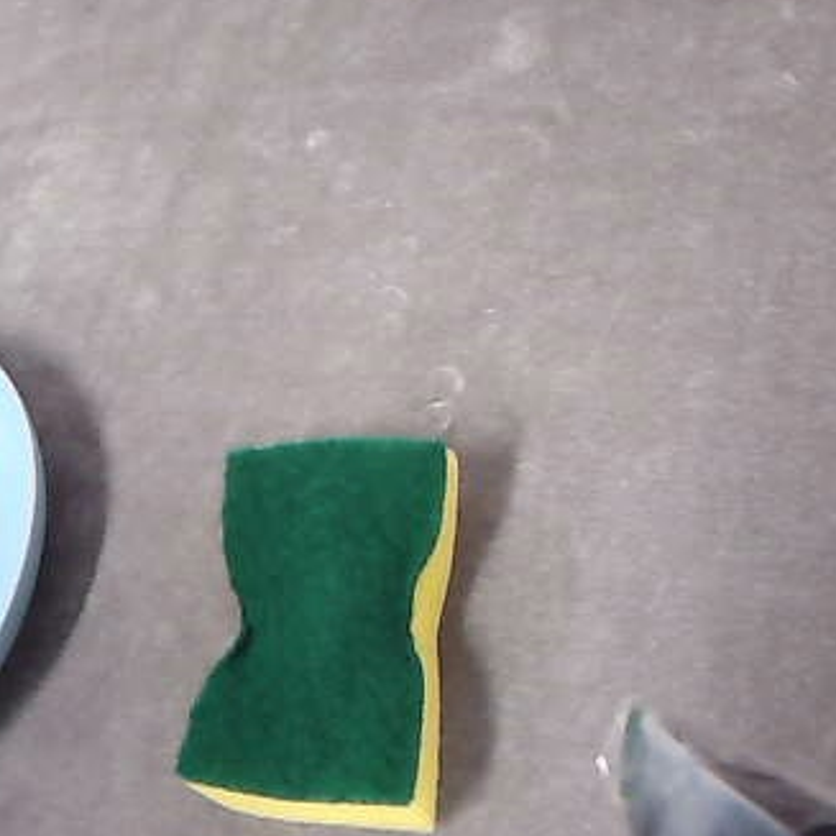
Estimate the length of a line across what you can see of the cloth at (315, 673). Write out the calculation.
True span: about 10.3 cm
Edges: (305, 821), (332, 439)
Span in the image = sqrt((332 - 305)^2 + (821 - 439)^2) = 383 px
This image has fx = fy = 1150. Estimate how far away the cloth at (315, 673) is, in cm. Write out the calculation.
Depth = focal length * true span / span in the image = 1150 * 10.3 / 383 = 30.9 cm
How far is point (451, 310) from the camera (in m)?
0.37
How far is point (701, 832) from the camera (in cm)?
11.2
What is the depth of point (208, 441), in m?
0.39
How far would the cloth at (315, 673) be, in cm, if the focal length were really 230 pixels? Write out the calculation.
Depth = focal length * true span / span in the image = 230 * 10.3 / 383 = 6.2 cm
